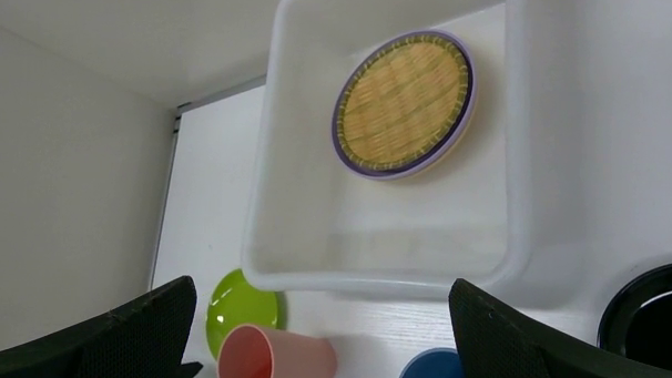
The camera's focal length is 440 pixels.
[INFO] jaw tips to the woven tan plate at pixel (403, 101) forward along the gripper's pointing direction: 38.7 cm
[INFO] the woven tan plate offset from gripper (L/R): right 8.3 cm
